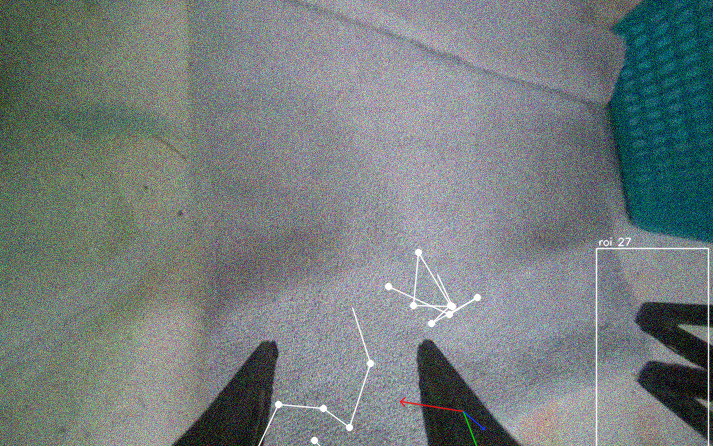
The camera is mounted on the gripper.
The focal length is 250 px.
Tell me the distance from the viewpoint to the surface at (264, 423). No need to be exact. Roughly 8 cm.
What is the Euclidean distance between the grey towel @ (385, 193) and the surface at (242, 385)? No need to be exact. Roughly 12 cm.
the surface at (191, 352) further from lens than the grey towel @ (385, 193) No.
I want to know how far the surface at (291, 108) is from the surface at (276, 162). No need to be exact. Roughly 3 cm.
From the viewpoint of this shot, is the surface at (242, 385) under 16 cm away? Yes.
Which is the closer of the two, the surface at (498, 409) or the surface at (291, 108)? The surface at (291, 108).
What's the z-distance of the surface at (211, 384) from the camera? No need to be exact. Roughly 13 cm.
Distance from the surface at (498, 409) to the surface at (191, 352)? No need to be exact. Roughly 21 cm.
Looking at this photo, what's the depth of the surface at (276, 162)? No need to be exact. Roughly 15 cm.
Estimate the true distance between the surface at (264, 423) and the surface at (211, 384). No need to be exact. Roughly 7 cm.
